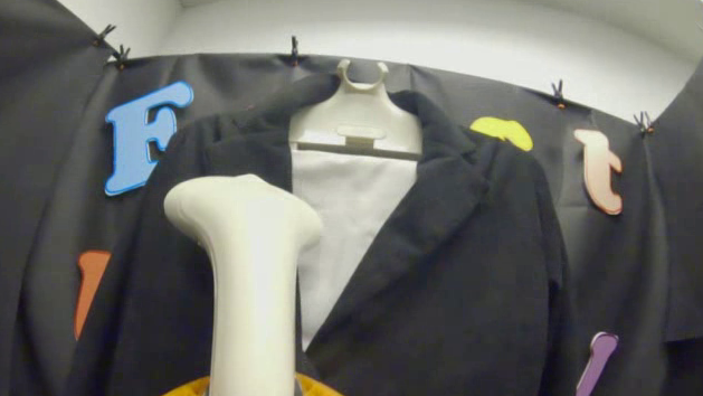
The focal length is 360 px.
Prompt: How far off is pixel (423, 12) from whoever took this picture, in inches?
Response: 51.7 inches

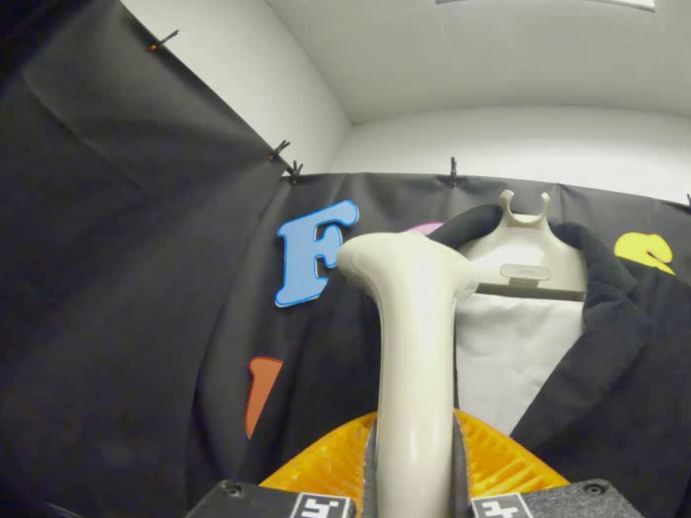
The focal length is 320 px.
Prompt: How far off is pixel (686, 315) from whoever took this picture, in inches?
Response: 6.4 inches

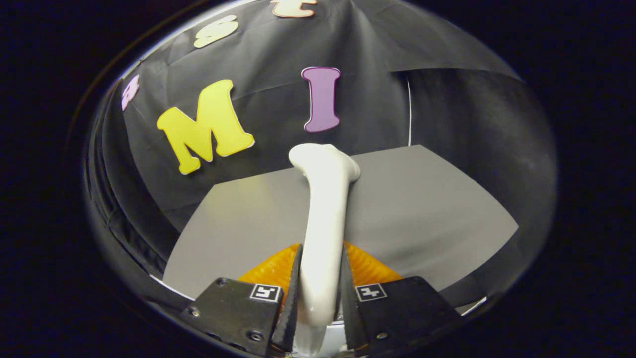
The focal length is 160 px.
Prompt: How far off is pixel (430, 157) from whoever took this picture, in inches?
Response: 11.1 inches

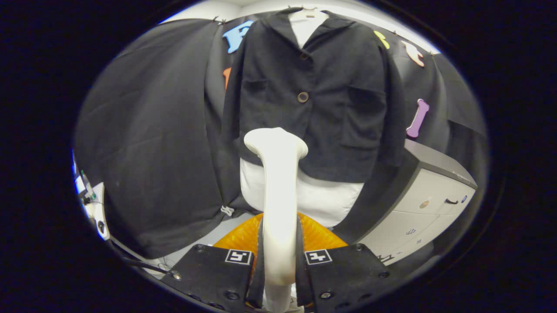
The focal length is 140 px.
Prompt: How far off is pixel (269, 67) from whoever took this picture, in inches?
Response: 9.1 inches

